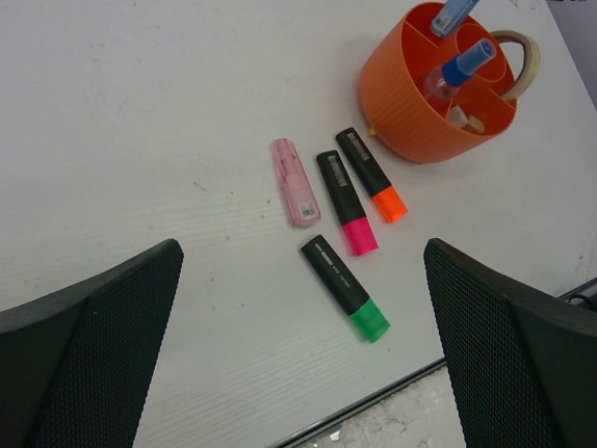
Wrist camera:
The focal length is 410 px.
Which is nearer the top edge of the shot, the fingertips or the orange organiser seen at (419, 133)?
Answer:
the orange organiser seen at (419, 133)
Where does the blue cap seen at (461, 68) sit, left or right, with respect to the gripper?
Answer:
right
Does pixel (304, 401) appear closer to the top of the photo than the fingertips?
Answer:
no
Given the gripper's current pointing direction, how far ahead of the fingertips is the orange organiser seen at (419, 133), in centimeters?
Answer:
about 22.0 cm
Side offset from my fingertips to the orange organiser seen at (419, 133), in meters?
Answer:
right 0.102 m
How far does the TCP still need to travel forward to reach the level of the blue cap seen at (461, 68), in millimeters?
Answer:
about 214 mm
